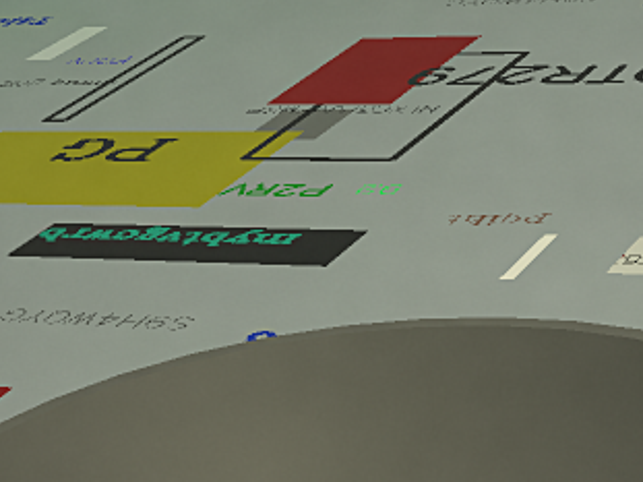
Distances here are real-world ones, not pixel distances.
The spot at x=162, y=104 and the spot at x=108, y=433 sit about 11 in from each other.
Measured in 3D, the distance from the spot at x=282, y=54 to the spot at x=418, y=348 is 12 in.
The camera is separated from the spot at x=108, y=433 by 13 in.
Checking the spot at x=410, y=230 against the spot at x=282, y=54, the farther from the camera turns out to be the spot at x=282, y=54.
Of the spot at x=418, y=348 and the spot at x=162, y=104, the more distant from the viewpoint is the spot at x=162, y=104.
